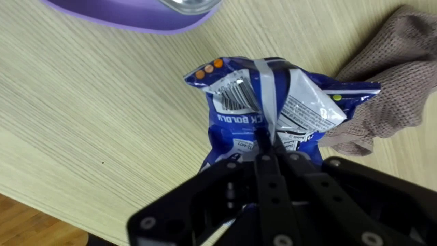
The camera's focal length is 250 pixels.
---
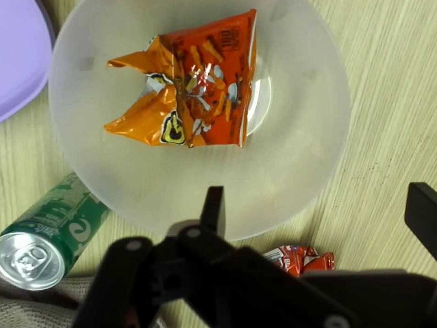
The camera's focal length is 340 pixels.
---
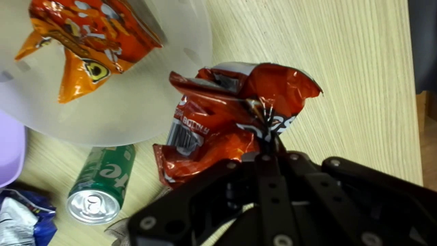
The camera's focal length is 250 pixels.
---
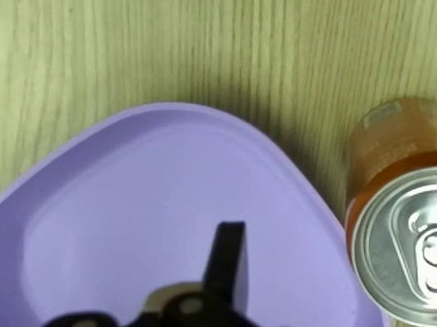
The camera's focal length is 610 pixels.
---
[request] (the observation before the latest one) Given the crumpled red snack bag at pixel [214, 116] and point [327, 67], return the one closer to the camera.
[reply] The crumpled red snack bag at pixel [214, 116]
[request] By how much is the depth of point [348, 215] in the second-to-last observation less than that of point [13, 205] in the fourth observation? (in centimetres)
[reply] 22.0 cm
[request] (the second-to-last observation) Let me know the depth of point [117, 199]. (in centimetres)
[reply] About 27.0 cm
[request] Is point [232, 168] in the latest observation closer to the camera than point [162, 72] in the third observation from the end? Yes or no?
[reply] No
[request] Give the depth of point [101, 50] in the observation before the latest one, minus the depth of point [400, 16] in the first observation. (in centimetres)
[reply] -4.0 cm
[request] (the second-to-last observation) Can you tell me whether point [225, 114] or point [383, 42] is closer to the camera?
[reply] Point [225, 114]
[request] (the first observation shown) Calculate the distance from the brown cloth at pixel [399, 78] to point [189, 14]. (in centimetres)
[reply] About 23.2 cm
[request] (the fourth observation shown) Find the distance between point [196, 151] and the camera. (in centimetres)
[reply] About 29.3 cm
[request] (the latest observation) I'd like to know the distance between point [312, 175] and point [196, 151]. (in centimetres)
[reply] About 5.7 cm
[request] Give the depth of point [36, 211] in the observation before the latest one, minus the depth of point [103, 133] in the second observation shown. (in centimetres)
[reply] 7.3 cm
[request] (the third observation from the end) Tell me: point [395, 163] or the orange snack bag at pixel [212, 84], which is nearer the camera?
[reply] The orange snack bag at pixel [212, 84]
